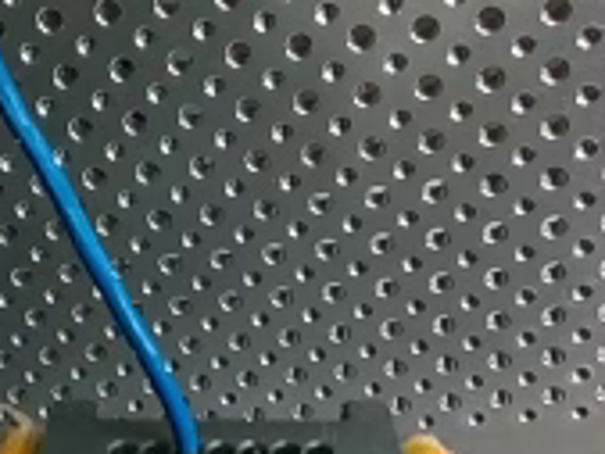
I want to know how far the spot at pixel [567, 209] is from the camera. 391 millimeters
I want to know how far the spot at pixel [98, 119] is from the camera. 375 millimeters
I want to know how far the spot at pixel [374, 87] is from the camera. 372 millimeters
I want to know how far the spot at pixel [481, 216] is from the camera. 393 millimeters
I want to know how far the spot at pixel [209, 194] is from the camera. 390 millimeters
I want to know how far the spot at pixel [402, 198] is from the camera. 390 millimeters
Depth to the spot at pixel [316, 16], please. 354 millimeters
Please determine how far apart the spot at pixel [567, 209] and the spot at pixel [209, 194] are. 126 millimeters
